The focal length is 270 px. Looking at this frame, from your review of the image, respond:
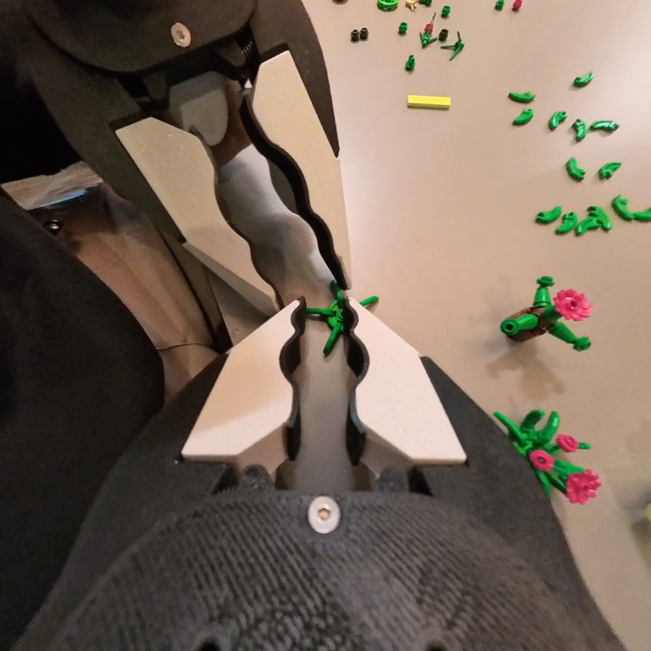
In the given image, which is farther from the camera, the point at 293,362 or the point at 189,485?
the point at 293,362

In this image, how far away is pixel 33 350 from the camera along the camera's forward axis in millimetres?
125

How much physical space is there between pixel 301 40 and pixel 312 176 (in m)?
0.046

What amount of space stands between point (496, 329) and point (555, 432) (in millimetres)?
58

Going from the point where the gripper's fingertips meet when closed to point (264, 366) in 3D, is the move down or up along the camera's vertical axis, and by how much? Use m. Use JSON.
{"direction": "down", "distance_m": 0.028}

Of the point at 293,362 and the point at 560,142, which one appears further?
the point at 560,142

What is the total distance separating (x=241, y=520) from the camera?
1.92 inches

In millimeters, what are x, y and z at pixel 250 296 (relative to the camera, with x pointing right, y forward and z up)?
(-37, 136, 14)

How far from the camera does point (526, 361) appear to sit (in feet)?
0.493

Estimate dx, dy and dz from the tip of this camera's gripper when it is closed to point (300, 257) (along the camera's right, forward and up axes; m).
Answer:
(-0.015, 0.019, 0.028)

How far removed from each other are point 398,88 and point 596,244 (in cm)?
18.3

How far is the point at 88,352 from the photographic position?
12.8 centimetres

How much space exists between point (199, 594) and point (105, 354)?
126 millimetres

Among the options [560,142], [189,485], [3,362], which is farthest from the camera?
[560,142]

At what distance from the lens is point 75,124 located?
0.089 metres

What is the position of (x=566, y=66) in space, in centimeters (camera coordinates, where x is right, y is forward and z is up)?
(19.7, 22.3, 21.1)

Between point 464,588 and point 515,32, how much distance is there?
38.1 centimetres

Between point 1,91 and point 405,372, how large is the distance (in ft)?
0.843

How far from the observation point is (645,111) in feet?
0.680

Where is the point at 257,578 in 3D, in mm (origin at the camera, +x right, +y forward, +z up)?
(-10, 42, -39)

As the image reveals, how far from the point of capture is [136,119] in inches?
3.72

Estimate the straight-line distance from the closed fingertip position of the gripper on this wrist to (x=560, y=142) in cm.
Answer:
21.3

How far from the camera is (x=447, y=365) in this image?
150mm

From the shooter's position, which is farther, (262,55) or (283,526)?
(262,55)

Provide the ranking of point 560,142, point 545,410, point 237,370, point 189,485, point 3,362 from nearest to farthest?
point 189,485 < point 237,370 < point 3,362 < point 545,410 < point 560,142

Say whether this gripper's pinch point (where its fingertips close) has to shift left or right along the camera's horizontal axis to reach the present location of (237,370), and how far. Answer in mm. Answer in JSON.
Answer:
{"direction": "left", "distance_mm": 28}

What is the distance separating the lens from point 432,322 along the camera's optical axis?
15.8 centimetres
